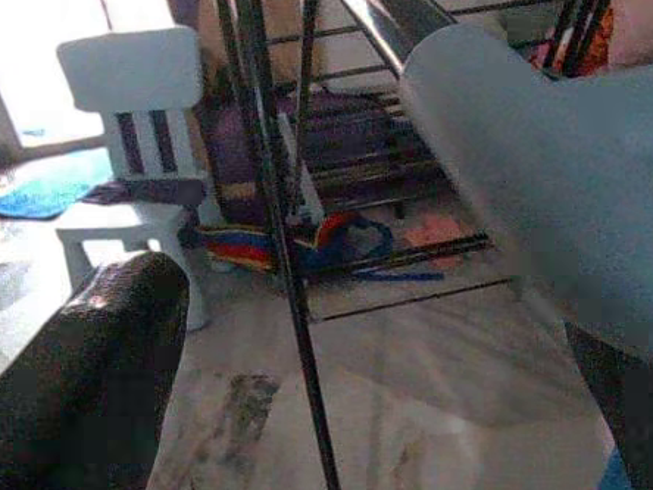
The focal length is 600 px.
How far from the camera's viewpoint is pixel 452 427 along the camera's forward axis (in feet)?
3.329

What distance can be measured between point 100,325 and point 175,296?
0.021 meters

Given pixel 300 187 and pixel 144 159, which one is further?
pixel 144 159

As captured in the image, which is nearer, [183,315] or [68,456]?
[68,456]

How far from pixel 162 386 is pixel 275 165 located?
590 mm

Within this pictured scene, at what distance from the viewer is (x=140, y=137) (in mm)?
1370

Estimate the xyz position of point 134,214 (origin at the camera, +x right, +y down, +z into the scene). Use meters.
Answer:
(-0.399, -0.064, 1.265)

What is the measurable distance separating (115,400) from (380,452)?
0.980m

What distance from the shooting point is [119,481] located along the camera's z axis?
0.243 ft

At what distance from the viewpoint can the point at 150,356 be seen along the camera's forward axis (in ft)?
0.272

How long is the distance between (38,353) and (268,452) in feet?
3.351

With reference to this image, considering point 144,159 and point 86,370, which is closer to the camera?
point 86,370

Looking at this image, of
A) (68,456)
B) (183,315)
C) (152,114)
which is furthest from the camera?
(152,114)

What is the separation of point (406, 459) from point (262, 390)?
0.319 metres

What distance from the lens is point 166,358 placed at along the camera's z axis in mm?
90

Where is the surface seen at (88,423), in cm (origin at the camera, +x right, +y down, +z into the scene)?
(-2.6, 2.0, 6.7)

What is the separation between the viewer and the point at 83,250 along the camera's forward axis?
132.4 centimetres

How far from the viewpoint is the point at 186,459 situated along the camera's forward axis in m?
1.039

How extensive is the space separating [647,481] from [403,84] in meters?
0.083

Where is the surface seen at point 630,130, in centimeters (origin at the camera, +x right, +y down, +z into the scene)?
(3.8, -1.4, 7.3)

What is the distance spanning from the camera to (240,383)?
1.178 metres

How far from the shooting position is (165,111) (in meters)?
1.340

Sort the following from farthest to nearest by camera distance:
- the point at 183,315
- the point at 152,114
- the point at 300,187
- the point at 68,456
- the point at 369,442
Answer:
the point at 152,114
the point at 369,442
the point at 300,187
the point at 183,315
the point at 68,456
